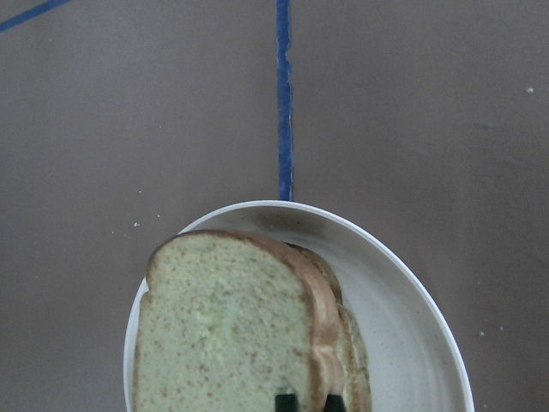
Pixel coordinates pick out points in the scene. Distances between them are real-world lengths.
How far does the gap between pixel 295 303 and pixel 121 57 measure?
25.6cm

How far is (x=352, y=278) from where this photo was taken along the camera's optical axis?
0.210 metres

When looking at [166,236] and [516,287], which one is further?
[166,236]

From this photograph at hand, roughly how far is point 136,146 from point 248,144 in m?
0.099

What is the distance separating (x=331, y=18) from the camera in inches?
9.23

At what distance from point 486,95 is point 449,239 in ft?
0.241

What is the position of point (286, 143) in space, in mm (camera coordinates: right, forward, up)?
(7, 243, 37)

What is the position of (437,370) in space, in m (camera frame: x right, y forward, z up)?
(0.078, 0.191, -0.080)

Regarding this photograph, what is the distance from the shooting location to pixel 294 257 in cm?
16.8

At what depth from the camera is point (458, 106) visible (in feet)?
0.658

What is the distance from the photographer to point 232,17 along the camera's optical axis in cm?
26.7

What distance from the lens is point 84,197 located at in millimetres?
324

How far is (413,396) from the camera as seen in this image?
0.650 feet

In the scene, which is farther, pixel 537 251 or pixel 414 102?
pixel 414 102

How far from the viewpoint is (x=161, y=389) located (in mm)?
182

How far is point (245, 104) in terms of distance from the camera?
0.847 feet

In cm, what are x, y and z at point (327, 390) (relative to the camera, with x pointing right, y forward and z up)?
(1.9, 14.9, -7.0)

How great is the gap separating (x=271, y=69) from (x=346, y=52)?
4.9 centimetres

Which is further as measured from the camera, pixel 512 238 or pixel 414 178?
pixel 414 178

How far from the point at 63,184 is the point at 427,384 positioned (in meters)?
0.310

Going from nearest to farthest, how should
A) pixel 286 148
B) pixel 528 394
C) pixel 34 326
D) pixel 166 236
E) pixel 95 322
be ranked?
pixel 528 394
pixel 286 148
pixel 166 236
pixel 95 322
pixel 34 326

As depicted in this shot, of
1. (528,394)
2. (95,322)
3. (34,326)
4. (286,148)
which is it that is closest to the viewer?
(528,394)

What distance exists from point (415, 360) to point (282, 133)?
14.6 cm
